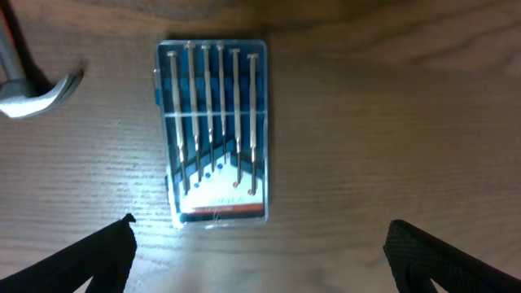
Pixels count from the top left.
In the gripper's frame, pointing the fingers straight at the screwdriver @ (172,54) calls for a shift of 5.5 cm to the left and 5.4 cm up.
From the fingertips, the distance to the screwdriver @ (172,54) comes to 12.9 cm.
